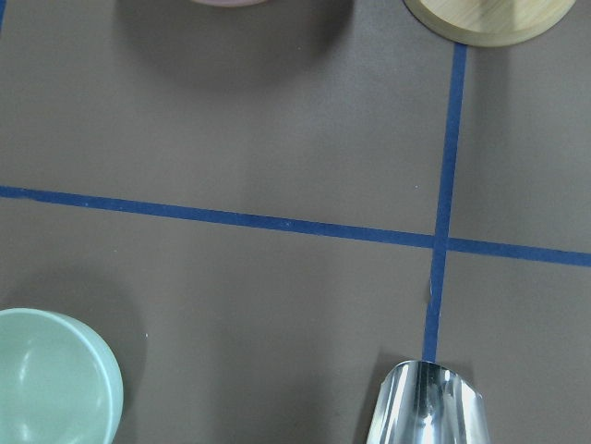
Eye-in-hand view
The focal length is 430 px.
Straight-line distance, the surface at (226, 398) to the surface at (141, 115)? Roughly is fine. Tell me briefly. Roughly 24 cm in a straight line.
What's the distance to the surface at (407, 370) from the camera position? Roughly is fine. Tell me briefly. 31 cm, roughly.
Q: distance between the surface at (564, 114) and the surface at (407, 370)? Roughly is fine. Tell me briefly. Approximately 23 cm.
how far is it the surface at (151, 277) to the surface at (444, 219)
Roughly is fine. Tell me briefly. About 24 cm apart.
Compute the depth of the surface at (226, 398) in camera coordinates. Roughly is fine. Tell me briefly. The camera is 33 cm from the surface at (226, 398).
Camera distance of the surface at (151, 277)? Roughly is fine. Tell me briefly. 35 cm or so.
